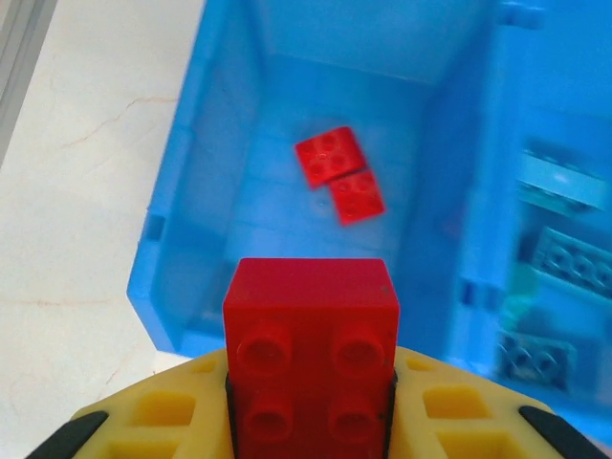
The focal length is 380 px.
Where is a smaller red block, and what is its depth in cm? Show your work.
Position in the image: (356, 193)
Edges: (349, 175), (364, 218)
Apparent size = sqrt((364 - 349)^2 + (218 - 175)^2) = 46 px
Actual size ≈ 3.1 cm
Depth = focal length * actual size / apparent size = 380 * 3.1 / 46 = 25.6 cm
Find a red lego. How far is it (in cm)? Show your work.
Position in the image: (311, 324)
Edges: (228, 359), (393, 359)
Apparent size = 393 - 228 = 165 px
Actual size ≈ 3.0 cm
Depth = focal length * actual size / apparent size = 380 * 3.0 / 165 = 6.9 cm
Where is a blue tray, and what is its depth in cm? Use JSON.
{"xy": [474, 102], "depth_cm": 18.4}
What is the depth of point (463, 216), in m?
0.169
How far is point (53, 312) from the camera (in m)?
0.271
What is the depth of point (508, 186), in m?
0.167
